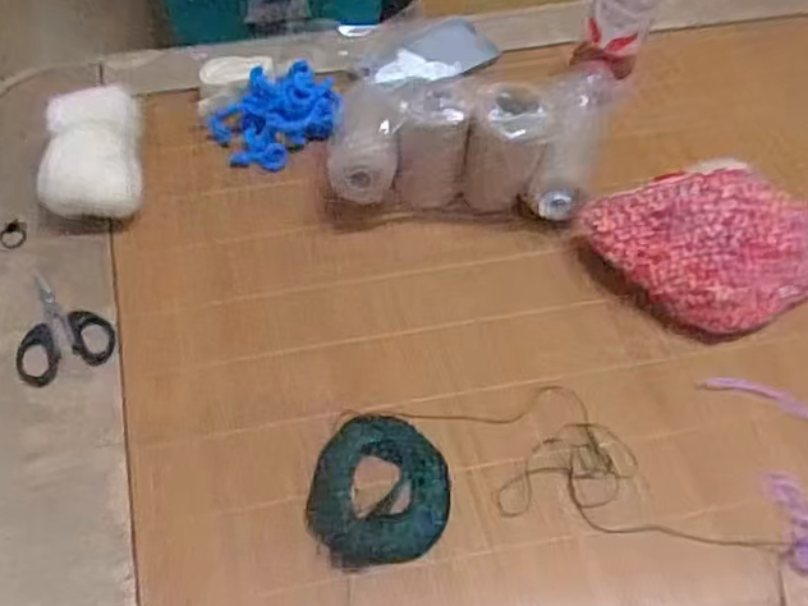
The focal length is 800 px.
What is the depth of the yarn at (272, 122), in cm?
74.9
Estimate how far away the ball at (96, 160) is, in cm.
69.3
